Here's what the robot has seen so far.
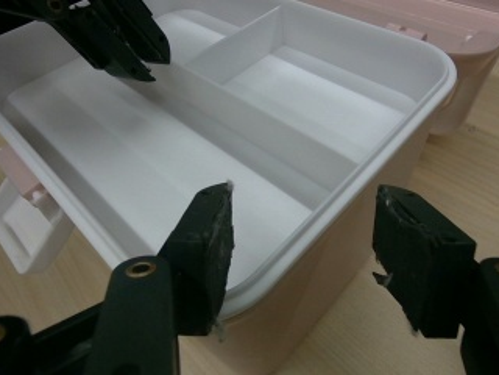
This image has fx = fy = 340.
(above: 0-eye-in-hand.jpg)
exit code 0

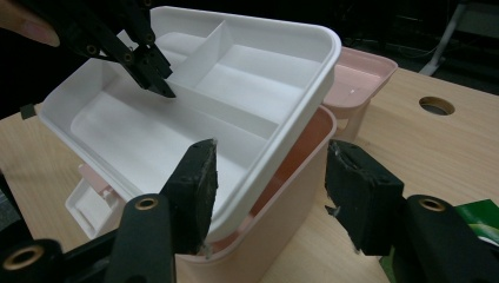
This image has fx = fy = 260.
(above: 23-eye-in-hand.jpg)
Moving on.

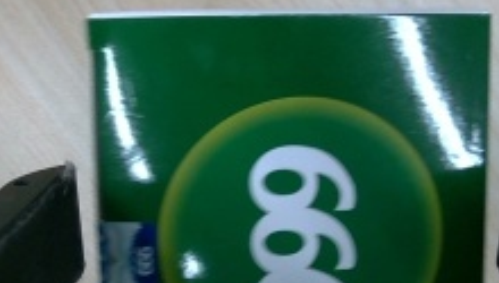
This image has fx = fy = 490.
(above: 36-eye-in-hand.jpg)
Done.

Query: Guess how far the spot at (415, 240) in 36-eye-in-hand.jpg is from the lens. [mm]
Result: ~95 mm
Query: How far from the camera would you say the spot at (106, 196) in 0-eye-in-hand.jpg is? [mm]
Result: ~160 mm
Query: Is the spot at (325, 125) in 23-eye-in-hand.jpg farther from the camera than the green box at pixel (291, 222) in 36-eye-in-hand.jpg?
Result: yes
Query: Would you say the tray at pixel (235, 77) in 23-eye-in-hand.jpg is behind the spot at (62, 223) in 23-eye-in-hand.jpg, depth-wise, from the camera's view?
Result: no
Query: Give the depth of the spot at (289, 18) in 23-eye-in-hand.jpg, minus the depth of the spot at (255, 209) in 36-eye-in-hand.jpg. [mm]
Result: 1644 mm
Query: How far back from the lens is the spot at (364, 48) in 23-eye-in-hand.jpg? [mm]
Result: ~1863 mm
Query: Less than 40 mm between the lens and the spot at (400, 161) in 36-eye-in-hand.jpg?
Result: no
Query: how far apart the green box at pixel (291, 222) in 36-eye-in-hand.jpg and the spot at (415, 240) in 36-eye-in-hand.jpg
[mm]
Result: ~24 mm
